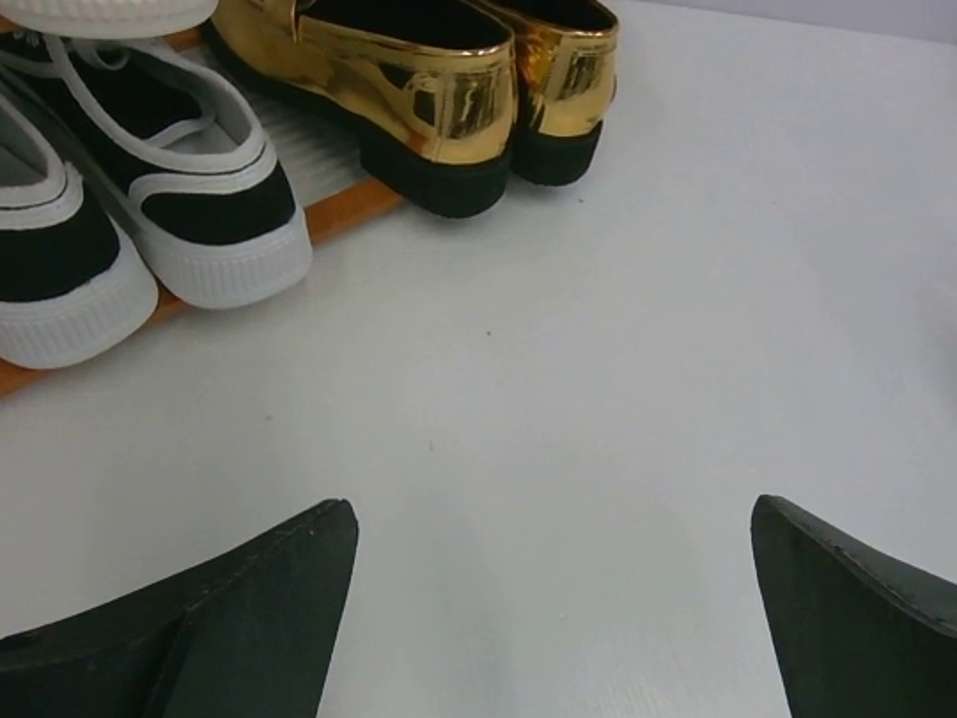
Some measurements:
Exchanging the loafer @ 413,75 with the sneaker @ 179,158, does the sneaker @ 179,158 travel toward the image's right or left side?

right

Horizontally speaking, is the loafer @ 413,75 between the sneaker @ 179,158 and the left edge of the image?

no

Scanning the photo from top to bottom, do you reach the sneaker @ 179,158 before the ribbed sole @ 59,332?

yes

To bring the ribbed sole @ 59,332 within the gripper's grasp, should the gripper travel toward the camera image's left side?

yes

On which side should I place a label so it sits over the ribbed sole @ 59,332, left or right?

left

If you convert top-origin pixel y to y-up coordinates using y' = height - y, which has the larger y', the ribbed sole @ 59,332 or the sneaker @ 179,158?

the sneaker

